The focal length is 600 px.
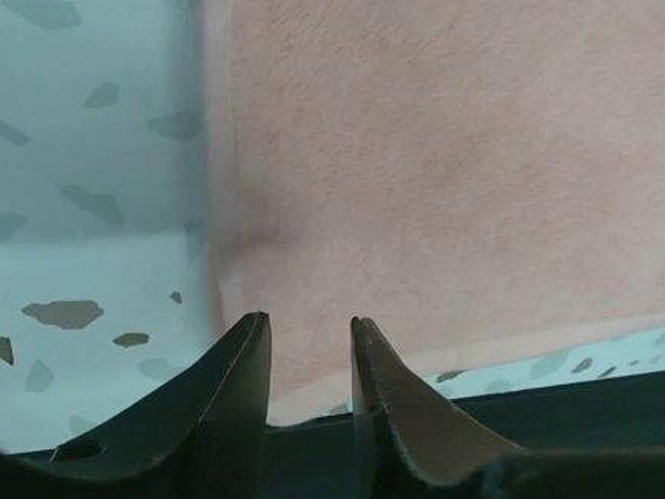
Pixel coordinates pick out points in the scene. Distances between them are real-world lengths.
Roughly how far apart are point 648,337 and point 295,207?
0.669 ft

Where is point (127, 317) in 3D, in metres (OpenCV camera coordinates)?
(-0.062, 0.021, 0.185)

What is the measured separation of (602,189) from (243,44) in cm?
13.5

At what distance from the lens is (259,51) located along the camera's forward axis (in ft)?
0.472

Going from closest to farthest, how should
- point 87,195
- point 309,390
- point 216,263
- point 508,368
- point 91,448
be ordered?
point 91,448 → point 87,195 → point 216,263 → point 309,390 → point 508,368

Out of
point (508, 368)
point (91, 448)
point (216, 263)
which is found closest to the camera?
point (91, 448)

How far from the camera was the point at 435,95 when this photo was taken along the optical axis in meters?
0.166

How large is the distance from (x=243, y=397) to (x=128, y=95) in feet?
0.258

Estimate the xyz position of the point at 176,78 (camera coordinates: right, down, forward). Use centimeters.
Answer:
(-3.7, -4.1, 14.2)

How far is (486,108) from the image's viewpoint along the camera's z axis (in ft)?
0.570

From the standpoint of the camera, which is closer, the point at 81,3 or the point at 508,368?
the point at 81,3

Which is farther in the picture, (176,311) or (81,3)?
(176,311)

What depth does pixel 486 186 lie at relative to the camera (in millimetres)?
188

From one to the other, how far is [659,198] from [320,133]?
0.137 meters

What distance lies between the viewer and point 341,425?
0.827 feet

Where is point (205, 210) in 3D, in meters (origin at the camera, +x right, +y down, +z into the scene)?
(-0.035, -0.011, 0.168)

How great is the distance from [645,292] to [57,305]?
218 millimetres

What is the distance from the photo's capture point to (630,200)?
0.214 m

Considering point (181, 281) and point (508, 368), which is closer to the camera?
point (181, 281)

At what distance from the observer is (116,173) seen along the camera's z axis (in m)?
0.154

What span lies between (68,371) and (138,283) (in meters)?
0.041

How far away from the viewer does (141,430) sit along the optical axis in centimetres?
8.0

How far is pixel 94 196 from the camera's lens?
0.156 meters
